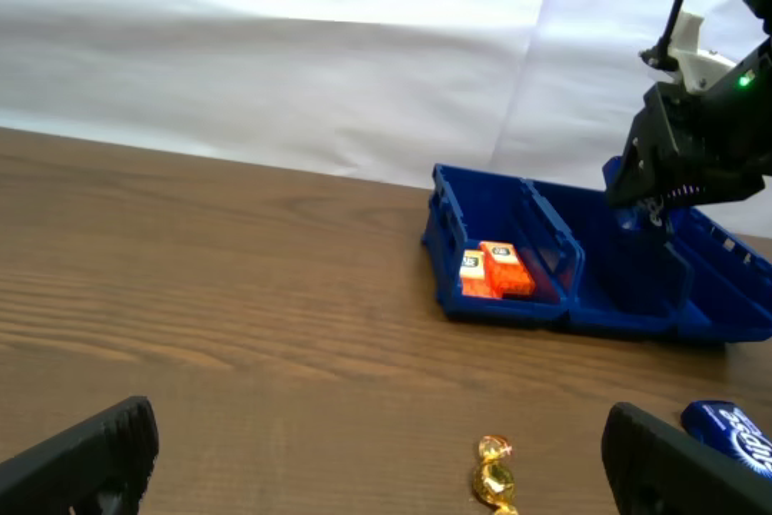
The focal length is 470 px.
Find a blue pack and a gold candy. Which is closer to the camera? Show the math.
Blue pack: pixel (738, 437), depth ≈ 30.4 cm
Gold candy: pixel (498, 472), depth ≈ 26.6 cm
Compare the depths: 26.6 < 30.4
Answer: gold candy
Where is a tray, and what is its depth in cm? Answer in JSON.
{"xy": [724, 308], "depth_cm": 44.1}
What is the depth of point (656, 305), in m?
0.40
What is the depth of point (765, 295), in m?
0.41
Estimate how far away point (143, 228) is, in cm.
43.1
